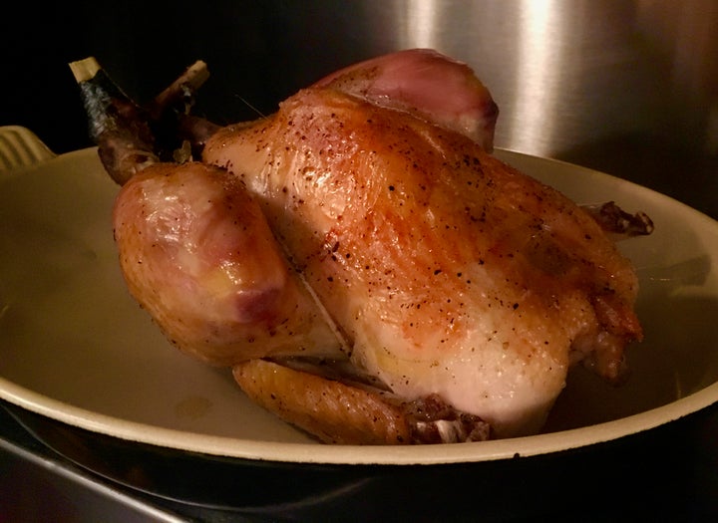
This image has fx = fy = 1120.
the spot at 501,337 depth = 38cm
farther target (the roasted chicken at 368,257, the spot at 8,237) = the spot at 8,237
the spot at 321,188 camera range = 41cm
